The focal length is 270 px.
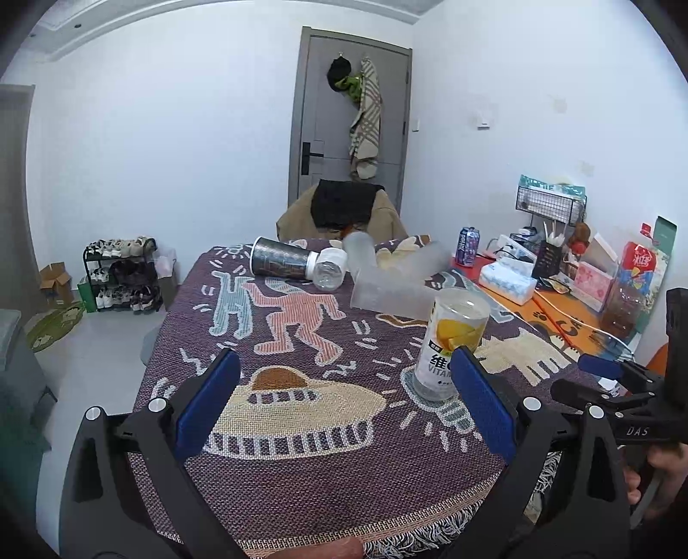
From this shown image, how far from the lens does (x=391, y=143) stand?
1.845m

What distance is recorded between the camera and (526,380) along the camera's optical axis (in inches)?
12.08

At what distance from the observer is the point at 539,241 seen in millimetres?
767

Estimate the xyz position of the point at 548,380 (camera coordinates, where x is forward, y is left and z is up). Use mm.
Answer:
(299, -322, -165)

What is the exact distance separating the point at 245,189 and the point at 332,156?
0.662m

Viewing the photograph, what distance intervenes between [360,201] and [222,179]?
107.9 cm

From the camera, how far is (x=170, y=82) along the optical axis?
117.0cm

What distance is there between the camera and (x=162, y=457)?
0.044 meters

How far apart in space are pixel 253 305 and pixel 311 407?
251 mm

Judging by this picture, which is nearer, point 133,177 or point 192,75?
point 192,75

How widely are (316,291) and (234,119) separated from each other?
159.5 centimetres

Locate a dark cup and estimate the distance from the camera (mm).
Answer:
(280, 262), 540 mm

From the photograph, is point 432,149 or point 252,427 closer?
point 252,427

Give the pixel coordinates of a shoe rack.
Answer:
[121, 275]

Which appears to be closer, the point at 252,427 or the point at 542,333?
the point at 252,427

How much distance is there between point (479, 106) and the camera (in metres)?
1.093

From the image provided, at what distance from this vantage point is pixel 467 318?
0.753 ft

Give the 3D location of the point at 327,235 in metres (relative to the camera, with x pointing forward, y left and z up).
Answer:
(1.221, 0.079, 0.187)

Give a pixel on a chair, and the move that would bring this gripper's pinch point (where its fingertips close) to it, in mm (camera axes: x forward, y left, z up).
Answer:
(297, 217), offset (1077, 216, 310)

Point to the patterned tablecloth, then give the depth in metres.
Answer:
(301, 413), 0.261 metres

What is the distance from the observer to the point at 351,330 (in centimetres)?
42.1
